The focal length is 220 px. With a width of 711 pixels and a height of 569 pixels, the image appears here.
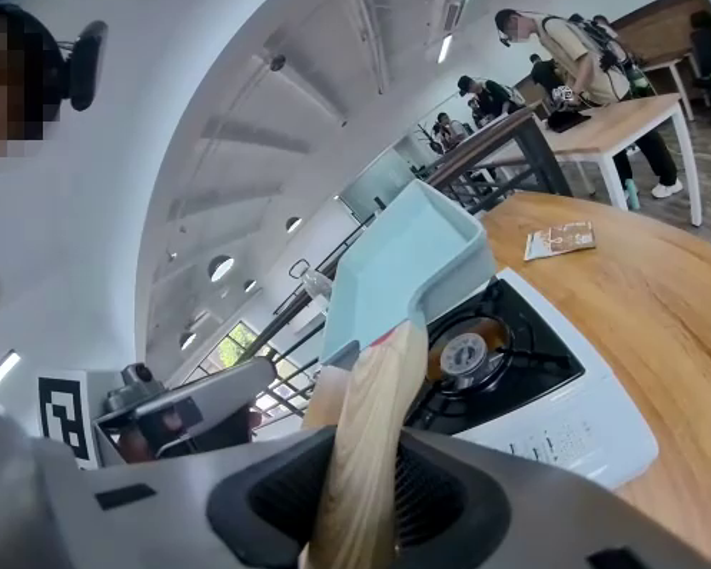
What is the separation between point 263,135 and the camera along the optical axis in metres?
3.58

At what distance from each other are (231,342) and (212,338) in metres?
0.70

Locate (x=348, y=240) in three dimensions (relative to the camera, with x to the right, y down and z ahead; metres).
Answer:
(-0.214, -1.291, 6.377)

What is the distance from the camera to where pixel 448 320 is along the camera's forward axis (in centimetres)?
33.5

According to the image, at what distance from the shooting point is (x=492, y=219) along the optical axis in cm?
68.6

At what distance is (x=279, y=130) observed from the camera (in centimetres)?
382.1

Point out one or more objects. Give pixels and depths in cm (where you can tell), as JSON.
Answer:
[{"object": "pan", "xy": [402, 276], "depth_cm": 20.2}, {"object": "handle", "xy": [369, 432]}, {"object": "small packet", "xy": [561, 240], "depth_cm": 33.4}]

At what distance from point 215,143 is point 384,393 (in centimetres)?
418.7

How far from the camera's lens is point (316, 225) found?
21.004ft

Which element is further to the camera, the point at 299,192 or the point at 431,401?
the point at 299,192

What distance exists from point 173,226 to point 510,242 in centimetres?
453.7

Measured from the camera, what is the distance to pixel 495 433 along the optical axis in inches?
5.83

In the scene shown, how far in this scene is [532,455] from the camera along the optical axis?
0.11m

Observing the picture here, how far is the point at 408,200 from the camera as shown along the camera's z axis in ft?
0.78

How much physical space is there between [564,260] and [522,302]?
20.4 cm

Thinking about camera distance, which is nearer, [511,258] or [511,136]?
[511,258]

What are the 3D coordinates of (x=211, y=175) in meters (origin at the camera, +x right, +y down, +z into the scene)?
(-2.472, -1.947, 3.239)

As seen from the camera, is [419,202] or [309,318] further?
[309,318]
